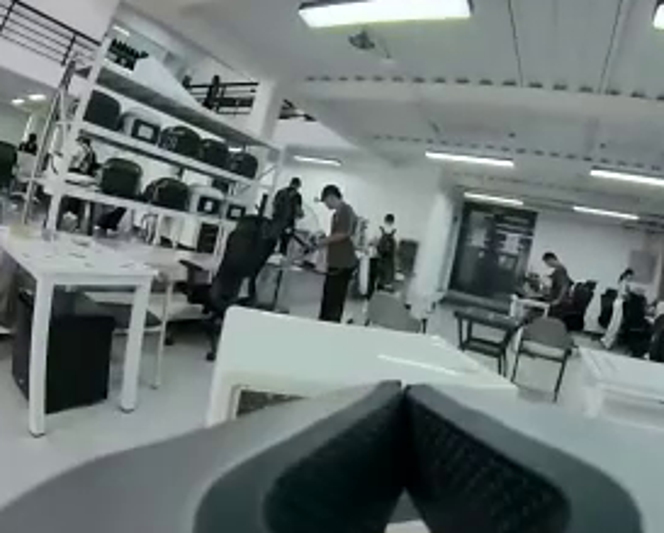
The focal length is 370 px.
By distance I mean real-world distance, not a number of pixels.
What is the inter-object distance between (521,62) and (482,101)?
69.1 centimetres

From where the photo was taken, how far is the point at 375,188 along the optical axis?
5267 mm

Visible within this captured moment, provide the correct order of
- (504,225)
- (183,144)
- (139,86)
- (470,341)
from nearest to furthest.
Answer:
(139,86) < (183,144) < (470,341) < (504,225)

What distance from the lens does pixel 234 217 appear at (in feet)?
11.600

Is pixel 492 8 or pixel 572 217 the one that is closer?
pixel 492 8

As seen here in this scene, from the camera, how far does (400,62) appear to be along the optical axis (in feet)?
10.389

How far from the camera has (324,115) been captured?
4.578 metres

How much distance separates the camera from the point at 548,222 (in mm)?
4653

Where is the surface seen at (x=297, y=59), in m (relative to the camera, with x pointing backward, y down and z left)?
(-3.659, -2.244, 0.439)

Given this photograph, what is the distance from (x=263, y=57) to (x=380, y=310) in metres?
2.971

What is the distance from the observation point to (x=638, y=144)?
316.3 centimetres

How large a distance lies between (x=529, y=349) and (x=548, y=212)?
234.9 centimetres

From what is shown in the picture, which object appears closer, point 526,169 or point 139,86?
point 139,86

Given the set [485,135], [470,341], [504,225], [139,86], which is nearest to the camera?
[139,86]

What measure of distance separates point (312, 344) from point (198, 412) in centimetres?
179.0

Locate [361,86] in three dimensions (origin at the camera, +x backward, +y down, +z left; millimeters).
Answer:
(-3843, -2044, -285)

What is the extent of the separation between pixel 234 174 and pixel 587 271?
473.4 centimetres

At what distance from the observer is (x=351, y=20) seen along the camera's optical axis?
2.061 meters

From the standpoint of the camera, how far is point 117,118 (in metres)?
2.312

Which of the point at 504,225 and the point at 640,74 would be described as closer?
the point at 640,74

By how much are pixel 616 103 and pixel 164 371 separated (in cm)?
428.0

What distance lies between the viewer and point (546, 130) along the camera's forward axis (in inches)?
142.74

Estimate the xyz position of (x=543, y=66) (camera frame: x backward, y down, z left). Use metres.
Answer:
(-2.477, -1.687, -1.769)
